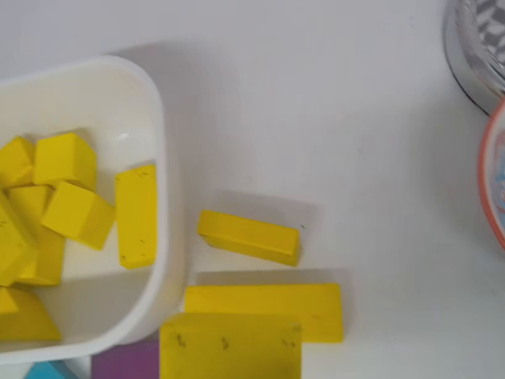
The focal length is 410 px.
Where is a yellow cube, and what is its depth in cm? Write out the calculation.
Position in the image: (64, 160)
Opposite edges: (35, 156), (96, 163)
Span in pixels = sqrt((96 - 35)**2 + (163 - 156)**2) = 61 px
True span ~ 4.1 cm
Depth = focal length * true span / span in pixels = 410 * 4.1 / 61 = 27.6 cm
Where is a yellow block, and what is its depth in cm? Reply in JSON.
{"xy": [229, 356], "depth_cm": 8.5}
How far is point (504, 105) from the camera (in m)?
0.197
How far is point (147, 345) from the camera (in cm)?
24.6
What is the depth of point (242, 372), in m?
0.084
